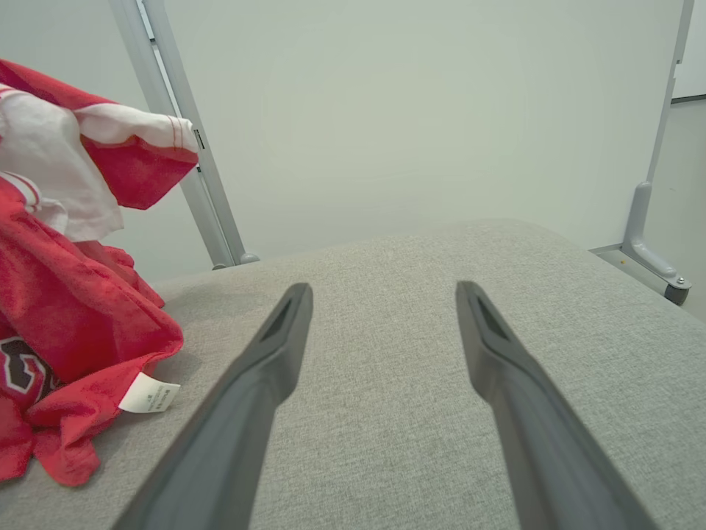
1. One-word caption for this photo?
Gripper
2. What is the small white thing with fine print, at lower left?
A fabric tag
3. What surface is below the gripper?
A light grey fabric-like surface
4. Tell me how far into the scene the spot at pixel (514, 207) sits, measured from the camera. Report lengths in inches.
approximately 32.7 inches
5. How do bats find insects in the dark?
Many bats make high-pitched calls and listen for the echoes.
